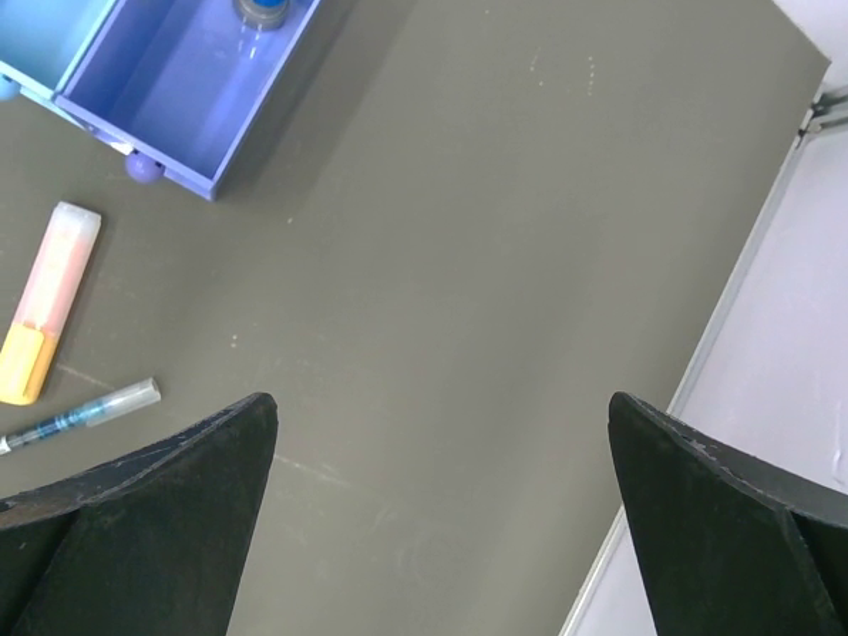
Prompt: sideways move needed to align with the small blue-capped bottle seen at [266, 14]?
1: left: 4.2 in
2: right: 4.2 in
Response: 1

Prompt: The small blue-capped bottle seen at [266, 14] — depth?
1: 8.9 in
2: 18.8 in
3: 12.9 in
Response: 3

